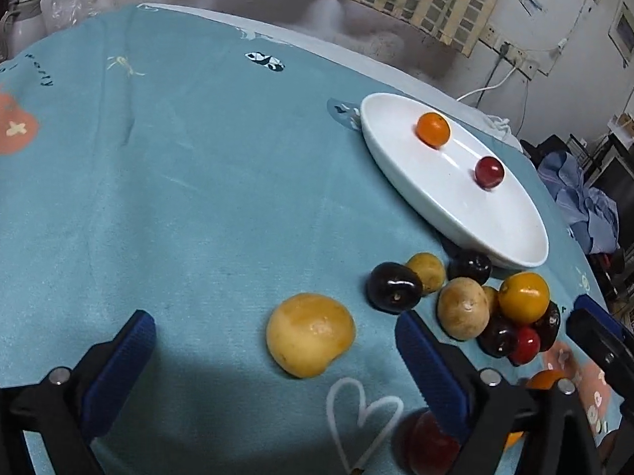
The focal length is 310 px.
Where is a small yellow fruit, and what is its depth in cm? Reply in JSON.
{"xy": [308, 329], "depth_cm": 11.9}
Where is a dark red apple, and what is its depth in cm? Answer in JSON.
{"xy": [431, 449], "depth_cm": 9.8}
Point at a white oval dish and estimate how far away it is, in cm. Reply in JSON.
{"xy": [498, 222], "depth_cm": 27.7}
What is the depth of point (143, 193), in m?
0.169
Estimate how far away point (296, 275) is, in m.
0.168
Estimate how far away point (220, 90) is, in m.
0.279
